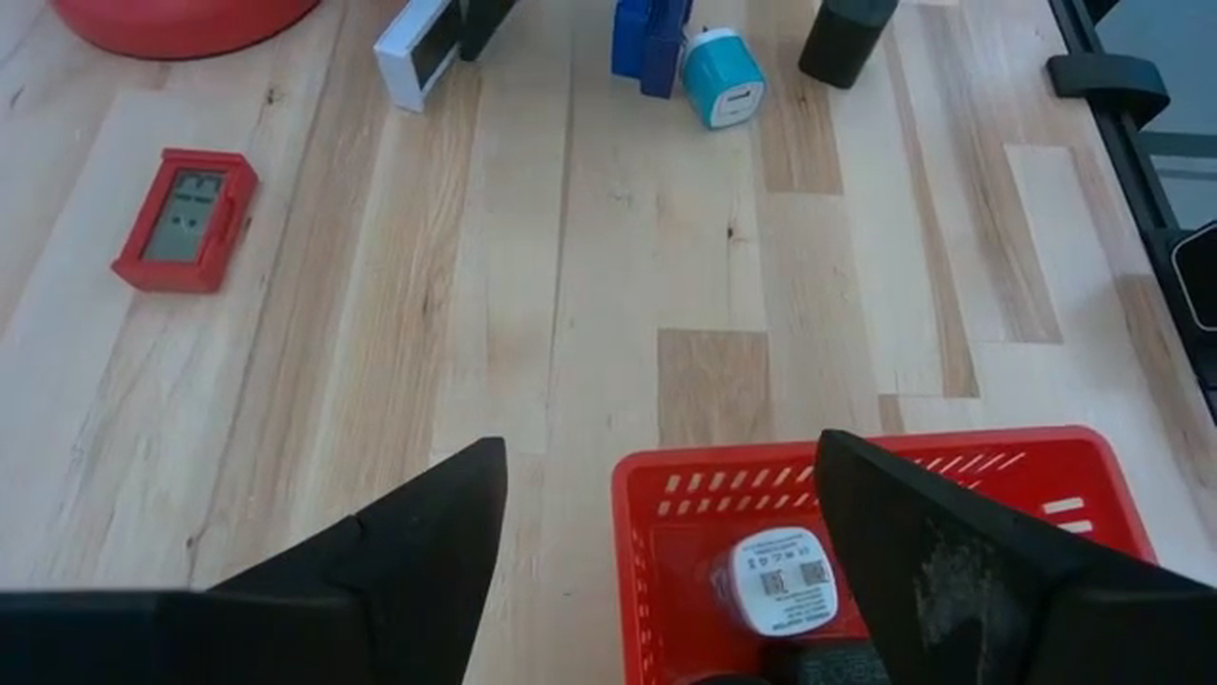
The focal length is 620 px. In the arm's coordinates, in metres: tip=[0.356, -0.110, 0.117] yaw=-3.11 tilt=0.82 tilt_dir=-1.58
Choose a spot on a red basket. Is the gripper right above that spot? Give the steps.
Red basket: at (704, 495)
Going straight down, the gripper lands at: (640, 533)
Error right in the image ≈ 0.024 m
Error up in the image ≈ 0.017 m
Image right, in the arm's axes = (cos(yaw), sin(yaw)) = (cos(-3.11), sin(-3.11)) = (-1.000, -0.032)
Image up, in the arm's axes = (-sin(yaw), cos(yaw)) = (0.032, -1.000)
Move = error right * image right + error up * image up = 0.024 * (-1.000, -0.032) + 0.017 * (0.032, -1.000) = (-0.023, -0.018) m
New position = tip + move = (0.356, -0.110) + (-0.023, -0.018) = (0.333, -0.128) m
Length of the move = sqrt((-0.023)^2 + (-0.018)^2) = 0.029 m
Lined up (within 0.02 m)? 0.029 >= 0.02, so no
